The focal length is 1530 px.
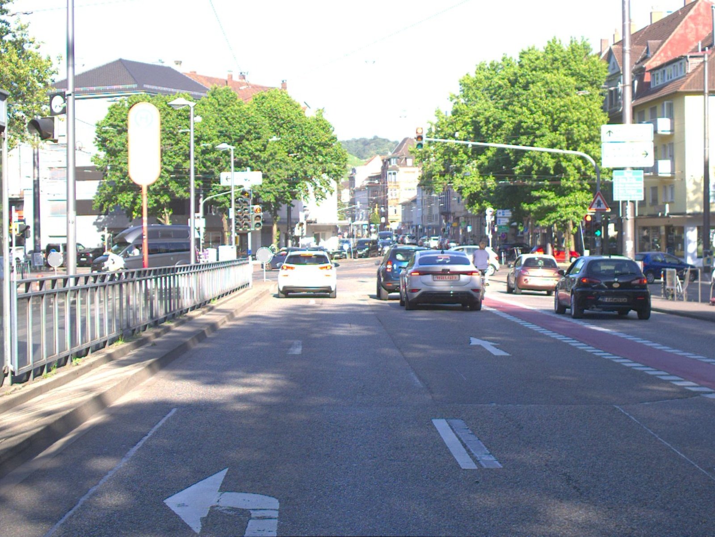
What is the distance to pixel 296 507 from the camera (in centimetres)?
917

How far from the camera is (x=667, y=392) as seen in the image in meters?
16.8

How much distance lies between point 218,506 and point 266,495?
0.58 m

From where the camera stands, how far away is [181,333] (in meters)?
25.4

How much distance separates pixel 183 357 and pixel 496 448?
9607 millimetres

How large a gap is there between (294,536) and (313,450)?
3.61 m

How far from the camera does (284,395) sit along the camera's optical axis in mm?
16025

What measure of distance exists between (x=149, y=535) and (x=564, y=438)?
16.9ft

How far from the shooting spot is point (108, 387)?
15376mm

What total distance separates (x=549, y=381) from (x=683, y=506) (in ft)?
29.1

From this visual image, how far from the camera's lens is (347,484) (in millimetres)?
9998

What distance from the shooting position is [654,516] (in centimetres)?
903

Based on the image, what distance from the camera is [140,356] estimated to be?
20109 millimetres

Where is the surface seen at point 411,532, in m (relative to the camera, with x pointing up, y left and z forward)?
(-1.42, -0.29, 8.33)

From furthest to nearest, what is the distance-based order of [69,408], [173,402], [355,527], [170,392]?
[170,392] → [173,402] → [69,408] → [355,527]

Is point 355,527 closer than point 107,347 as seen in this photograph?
Yes

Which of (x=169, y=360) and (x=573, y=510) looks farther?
(x=169, y=360)

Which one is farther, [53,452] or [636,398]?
[636,398]

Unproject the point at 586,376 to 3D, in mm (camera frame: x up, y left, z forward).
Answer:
(-1323, -2825, 18901)

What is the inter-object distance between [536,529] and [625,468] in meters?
2.41

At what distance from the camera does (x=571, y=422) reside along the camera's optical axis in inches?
541

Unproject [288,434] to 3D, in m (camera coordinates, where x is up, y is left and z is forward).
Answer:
(-1.37, 0.57, 12.71)

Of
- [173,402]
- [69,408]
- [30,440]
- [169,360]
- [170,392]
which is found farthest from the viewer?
[169,360]
